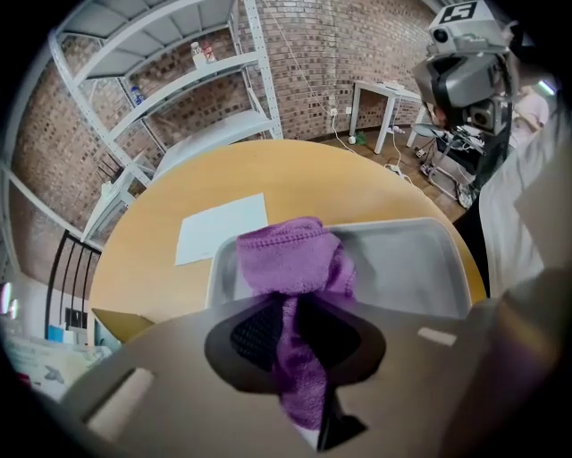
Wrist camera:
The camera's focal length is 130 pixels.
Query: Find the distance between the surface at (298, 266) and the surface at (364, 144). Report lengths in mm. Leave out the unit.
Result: 1988
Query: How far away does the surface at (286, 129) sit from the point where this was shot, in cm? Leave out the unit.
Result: 129.3
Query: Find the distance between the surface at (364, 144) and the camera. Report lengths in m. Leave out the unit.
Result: 1.436
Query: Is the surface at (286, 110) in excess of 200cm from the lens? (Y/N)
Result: N.
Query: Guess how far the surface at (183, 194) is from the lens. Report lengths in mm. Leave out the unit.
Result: 243
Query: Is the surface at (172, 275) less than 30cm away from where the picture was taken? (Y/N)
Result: Y.
